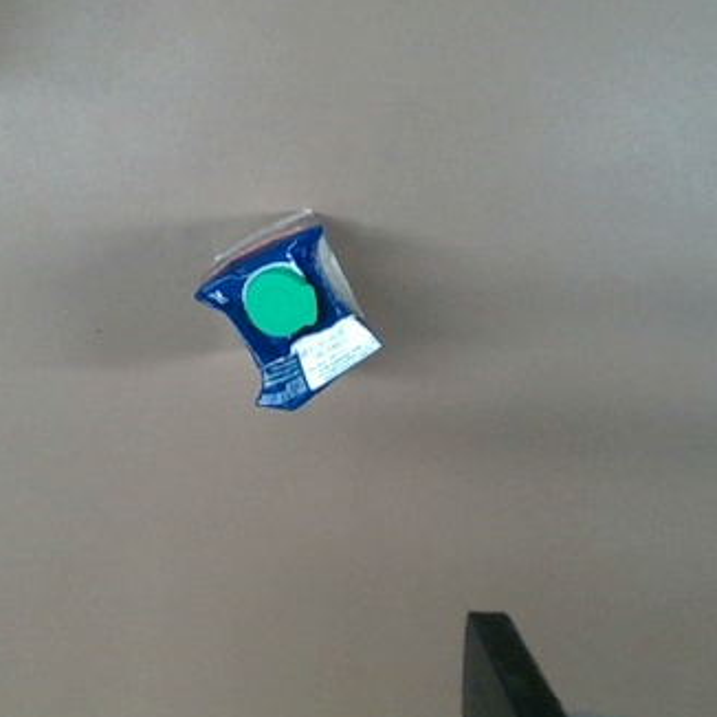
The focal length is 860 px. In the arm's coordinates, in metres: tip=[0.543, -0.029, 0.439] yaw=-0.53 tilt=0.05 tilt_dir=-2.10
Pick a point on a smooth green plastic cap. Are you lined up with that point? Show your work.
Smooth green plastic cap: pixel (278, 295)
Spot straight below the gripper: (254, 336)
Error right in the image ≈ 0.015 m
Error up in the image ≈ 0.047 m
Image right, in the arm's axes = (cos(yaw), sin(yaw)) = (cos(-0.53), sin(-0.53)) = (0.863, -0.506)
Image up, in the arm's axes = (-sin(yaw), cos(yaw)) = (0.506, 0.863)
Move = error right × image right + error up × image up = 0.015 × (0.863, -0.506) + 0.047 × (0.506, 0.863) = (0.037, 0.033) m
New position = tip + move = (0.543, -0.029) + (0.037, 0.033) = (0.580, 0.004) m
Length of the move = √(0.037² + 0.033²) = 0.050 m
Lined up (within 0.02 m)? 0.050 ≥ 0.02, so no
